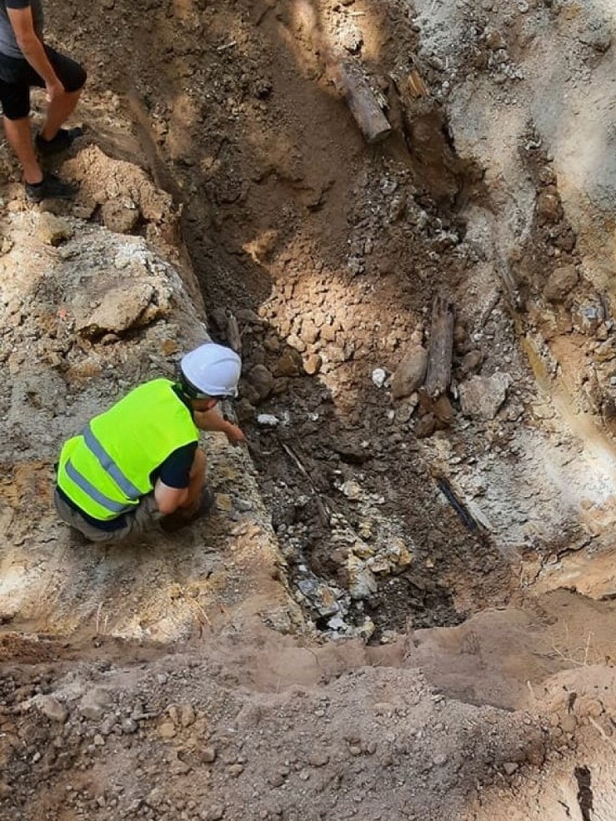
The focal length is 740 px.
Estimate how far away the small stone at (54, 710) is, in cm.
273.4
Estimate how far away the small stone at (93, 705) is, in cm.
279.7
